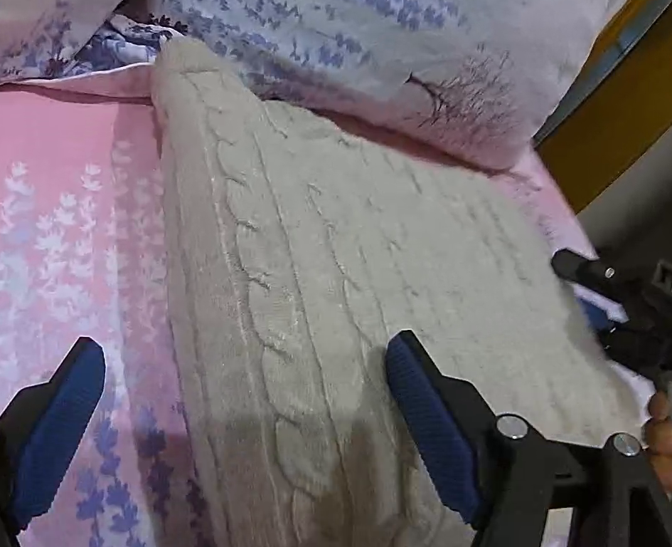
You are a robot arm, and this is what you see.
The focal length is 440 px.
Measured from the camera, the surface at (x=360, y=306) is 13.4 centimeters away.
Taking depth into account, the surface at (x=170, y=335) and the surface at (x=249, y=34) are 15.6 centimeters apart.
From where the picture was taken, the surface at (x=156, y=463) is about 12.0 centimeters away.
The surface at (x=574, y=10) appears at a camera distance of 27.7 centimeters.
